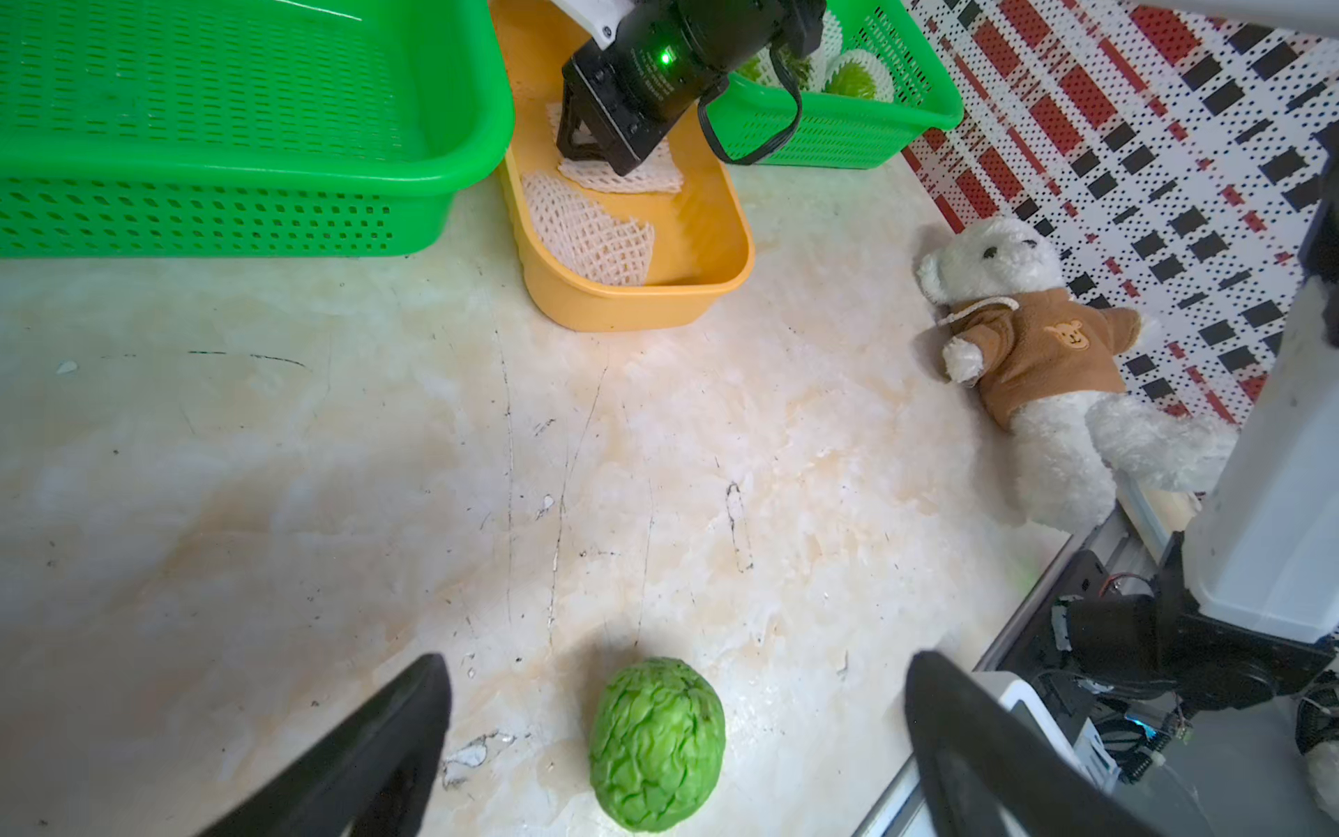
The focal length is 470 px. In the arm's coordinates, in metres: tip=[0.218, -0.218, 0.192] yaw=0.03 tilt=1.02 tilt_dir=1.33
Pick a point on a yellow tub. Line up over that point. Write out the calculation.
Yellow tub: at (652, 307)
Going straight down, the gripper lands at: (536, 682)
Offset right in the image ≈ 0.039 m
Offset up in the image ≈ 0.202 m
Image right, in the arm's axes = (cos(yaw), sin(yaw)) = (cos(0.03), sin(0.03)) = (1.000, 0.030)
Image up, in the arm's axes = (-sin(yaw), cos(yaw)) = (-0.030, 1.000)
Move = offset right × image right + offset up × image up = 0.039 × (1.000, 0.030) + 0.202 × (-0.030, 1.000) = (0.033, 0.203) m
Target = tip + move = (0.218, -0.218) + (0.033, 0.203) = (0.251, -0.015) m
Distance to move = √(0.033² + 0.203²) = 0.206 m
Lined up before moving (within 0.02 m)? 0.206 ≥ 0.02, so no
